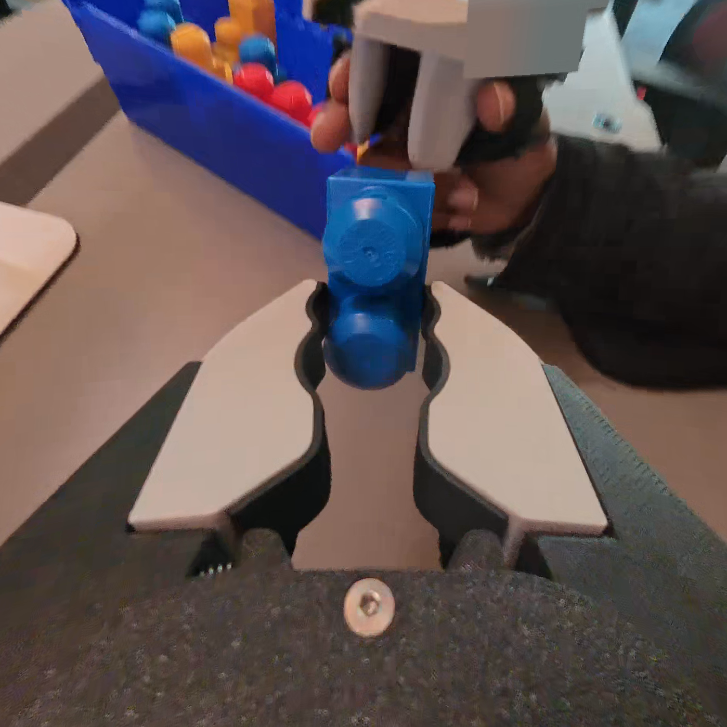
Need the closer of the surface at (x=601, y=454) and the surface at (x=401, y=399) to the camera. the surface at (x=601, y=454)
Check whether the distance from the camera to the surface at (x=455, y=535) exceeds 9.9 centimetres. no
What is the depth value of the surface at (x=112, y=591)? approximately 5.8 centimetres
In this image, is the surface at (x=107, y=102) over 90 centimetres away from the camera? no
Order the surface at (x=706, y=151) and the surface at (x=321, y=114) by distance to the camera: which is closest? the surface at (x=321, y=114)
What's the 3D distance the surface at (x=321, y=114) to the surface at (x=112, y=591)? approximately 17.8 centimetres
